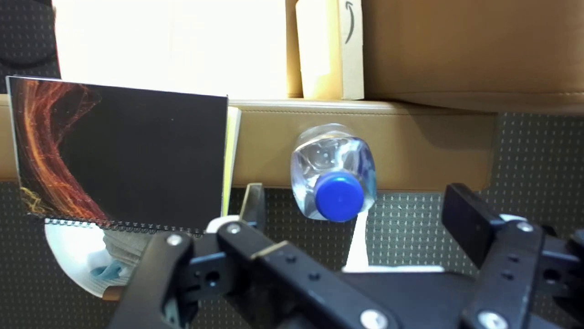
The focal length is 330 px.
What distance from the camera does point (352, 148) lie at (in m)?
0.25

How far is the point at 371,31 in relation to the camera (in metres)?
0.37

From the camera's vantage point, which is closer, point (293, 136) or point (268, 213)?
point (293, 136)

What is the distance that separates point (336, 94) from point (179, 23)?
1.122 feet

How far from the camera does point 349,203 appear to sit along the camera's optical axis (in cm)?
20.6

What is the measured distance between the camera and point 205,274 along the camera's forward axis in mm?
112

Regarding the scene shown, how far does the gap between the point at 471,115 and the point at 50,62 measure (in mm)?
1276

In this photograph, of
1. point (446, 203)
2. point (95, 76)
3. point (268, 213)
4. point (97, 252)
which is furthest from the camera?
point (268, 213)

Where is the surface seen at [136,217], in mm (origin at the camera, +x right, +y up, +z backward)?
(-166, -55, -354)

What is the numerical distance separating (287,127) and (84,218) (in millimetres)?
239

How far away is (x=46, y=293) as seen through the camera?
3.827 ft

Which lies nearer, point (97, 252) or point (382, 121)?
point (382, 121)

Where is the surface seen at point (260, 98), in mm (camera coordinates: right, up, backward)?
(-38, 76, -381)

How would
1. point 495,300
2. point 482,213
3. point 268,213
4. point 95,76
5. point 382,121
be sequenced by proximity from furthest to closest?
point 268,213
point 95,76
point 382,121
point 482,213
point 495,300

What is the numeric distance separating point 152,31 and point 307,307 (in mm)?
618

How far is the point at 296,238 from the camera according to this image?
107.1 centimetres

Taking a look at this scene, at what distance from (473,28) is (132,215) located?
1.197ft

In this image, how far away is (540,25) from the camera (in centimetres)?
22.9

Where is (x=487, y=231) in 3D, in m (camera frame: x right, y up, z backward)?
(0.073, -0.025, -0.127)

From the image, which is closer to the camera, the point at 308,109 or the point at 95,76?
the point at 308,109

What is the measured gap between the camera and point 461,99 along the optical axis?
0.976ft

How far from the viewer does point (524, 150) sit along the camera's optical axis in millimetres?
1054

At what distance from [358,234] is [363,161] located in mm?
859
